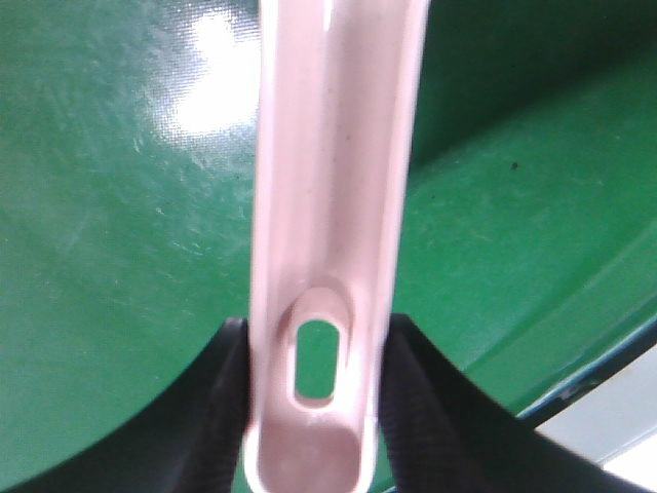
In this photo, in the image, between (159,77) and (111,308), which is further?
(111,308)

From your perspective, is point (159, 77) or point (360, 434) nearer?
point (360, 434)

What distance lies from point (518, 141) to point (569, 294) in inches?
2.95

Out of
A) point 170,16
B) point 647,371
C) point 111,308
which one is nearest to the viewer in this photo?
point 170,16

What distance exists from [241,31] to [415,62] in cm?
7.8

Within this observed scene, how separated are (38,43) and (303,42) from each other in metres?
0.113

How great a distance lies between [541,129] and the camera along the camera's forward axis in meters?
0.172

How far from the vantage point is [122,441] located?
76mm

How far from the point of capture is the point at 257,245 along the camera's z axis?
113mm

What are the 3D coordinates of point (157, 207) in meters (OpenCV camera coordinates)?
(-0.064, -0.007, 0.207)

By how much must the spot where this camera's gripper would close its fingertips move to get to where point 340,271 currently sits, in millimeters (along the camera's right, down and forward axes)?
(6, -19, 0)

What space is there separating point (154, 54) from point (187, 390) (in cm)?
12.6

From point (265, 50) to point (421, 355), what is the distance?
0.069 m

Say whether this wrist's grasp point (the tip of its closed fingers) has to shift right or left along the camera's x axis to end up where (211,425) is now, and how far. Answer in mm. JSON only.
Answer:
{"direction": "left", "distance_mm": 18}

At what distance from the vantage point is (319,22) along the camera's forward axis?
4.33 inches

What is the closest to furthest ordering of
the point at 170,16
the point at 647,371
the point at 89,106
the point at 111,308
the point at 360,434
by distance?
1. the point at 360,434
2. the point at 170,16
3. the point at 89,106
4. the point at 647,371
5. the point at 111,308

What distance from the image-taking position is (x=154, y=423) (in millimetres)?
78

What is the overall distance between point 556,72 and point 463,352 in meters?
0.130

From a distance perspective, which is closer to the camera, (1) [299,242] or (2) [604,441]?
(1) [299,242]

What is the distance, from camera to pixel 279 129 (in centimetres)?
11.3

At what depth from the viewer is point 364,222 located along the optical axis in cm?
11.7

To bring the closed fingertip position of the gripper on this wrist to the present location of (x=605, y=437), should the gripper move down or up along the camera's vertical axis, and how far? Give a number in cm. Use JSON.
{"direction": "down", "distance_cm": 5.8}

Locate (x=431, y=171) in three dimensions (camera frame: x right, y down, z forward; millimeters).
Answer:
(43, -20, 185)

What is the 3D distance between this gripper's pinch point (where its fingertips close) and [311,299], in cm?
1.2

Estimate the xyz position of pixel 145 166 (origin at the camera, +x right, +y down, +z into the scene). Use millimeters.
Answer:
(-66, -23, 197)

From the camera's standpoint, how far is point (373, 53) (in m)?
0.114

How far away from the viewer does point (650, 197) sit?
0.181 metres
